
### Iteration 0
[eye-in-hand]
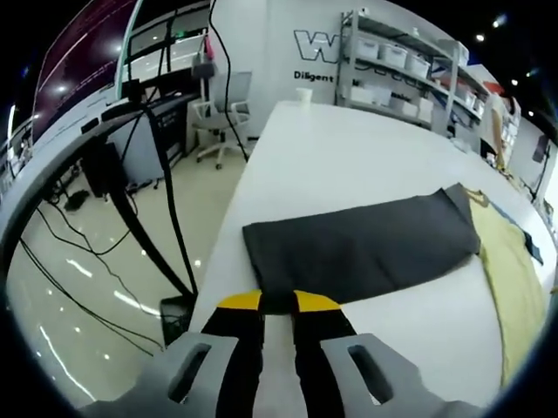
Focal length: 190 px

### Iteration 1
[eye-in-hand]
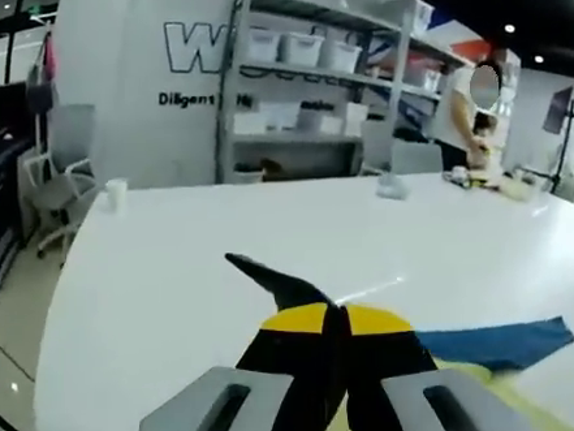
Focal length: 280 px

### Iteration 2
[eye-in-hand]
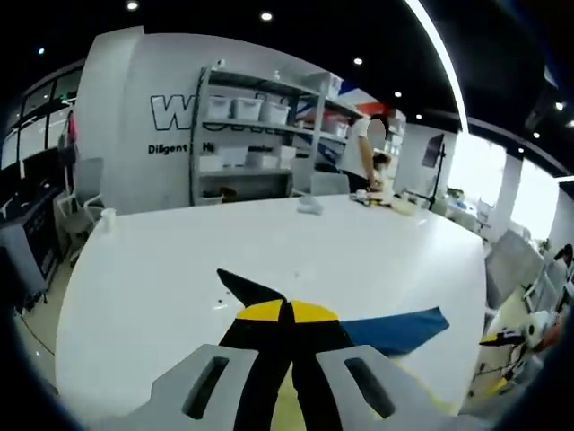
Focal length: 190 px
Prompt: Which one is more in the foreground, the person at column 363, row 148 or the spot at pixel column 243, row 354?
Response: spot at pixel column 243, row 354

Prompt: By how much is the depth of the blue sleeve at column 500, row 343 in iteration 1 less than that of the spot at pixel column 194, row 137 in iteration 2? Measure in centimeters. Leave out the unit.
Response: 167

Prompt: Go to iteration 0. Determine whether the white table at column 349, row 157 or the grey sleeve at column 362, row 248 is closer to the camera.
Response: grey sleeve

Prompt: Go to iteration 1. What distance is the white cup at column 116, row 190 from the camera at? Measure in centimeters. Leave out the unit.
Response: 68

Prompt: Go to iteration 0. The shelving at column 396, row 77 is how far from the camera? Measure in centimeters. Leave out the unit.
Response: 179

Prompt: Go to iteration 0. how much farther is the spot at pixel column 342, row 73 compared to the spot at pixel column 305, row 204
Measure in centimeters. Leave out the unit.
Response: 167

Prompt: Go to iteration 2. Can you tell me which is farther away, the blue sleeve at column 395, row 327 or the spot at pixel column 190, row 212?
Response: spot at pixel column 190, row 212

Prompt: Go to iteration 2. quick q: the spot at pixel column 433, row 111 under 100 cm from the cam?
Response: no

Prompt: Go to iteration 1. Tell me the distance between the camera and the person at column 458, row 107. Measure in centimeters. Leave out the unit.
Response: 137

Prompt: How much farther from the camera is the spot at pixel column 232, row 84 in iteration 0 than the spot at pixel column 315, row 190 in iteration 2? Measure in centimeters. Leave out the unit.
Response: 27

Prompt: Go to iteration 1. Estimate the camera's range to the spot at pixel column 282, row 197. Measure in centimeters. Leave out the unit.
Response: 91

